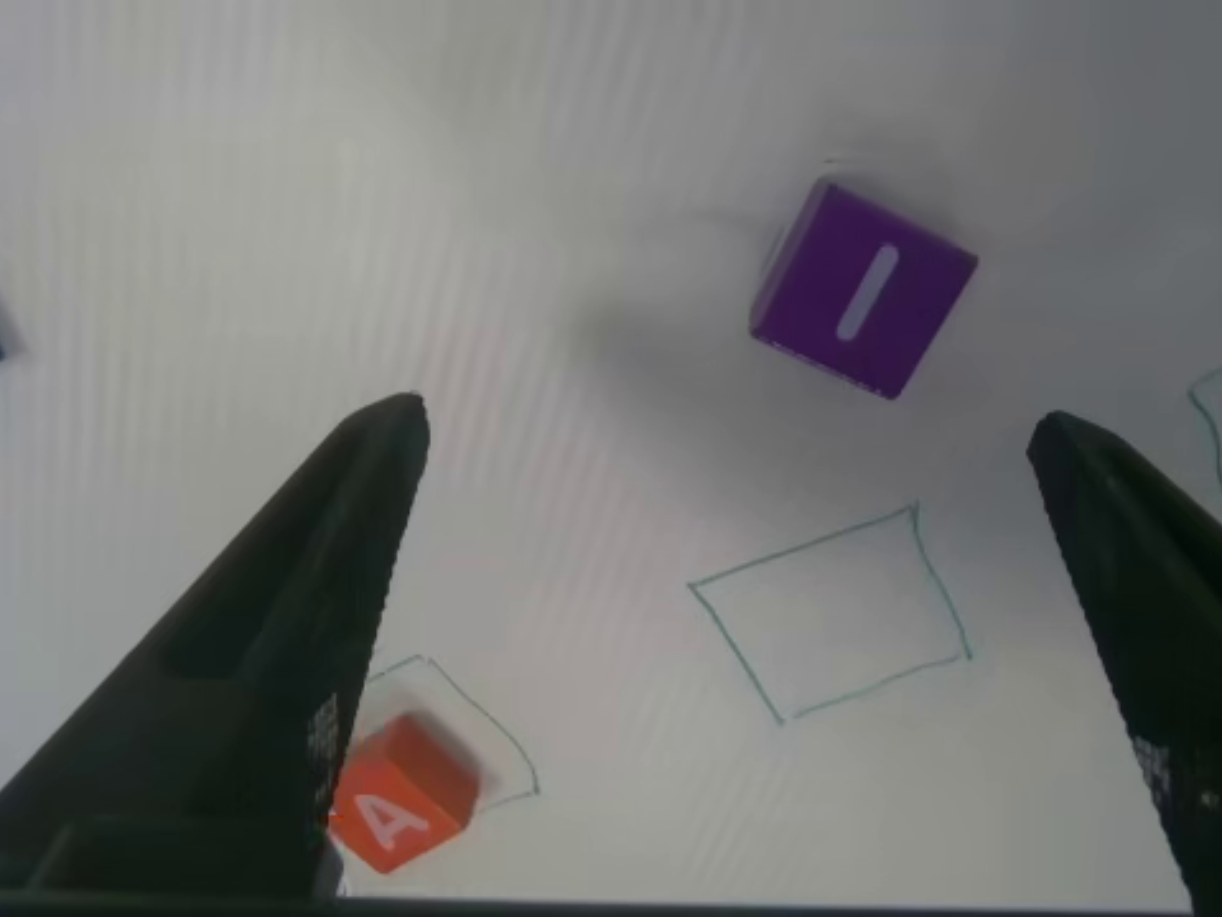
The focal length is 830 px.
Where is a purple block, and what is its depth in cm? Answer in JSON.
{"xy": [869, 276], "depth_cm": 14.2}
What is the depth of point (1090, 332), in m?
0.160
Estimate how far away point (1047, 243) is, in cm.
15.4
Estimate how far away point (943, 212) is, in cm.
15.2
